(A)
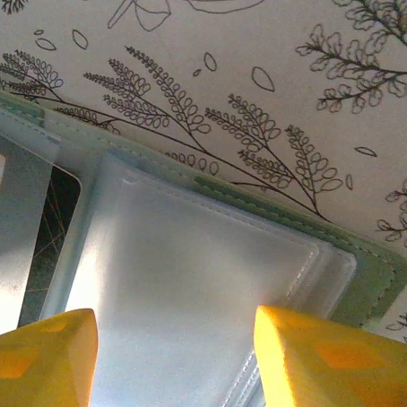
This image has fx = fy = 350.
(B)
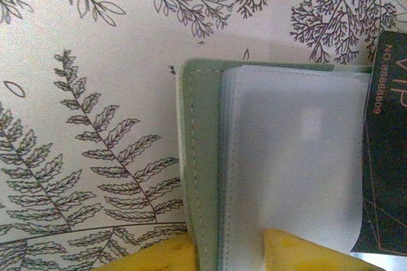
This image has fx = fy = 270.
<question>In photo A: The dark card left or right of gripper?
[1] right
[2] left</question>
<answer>[2] left</answer>
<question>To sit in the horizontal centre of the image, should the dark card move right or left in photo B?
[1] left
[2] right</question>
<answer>[1] left</answer>
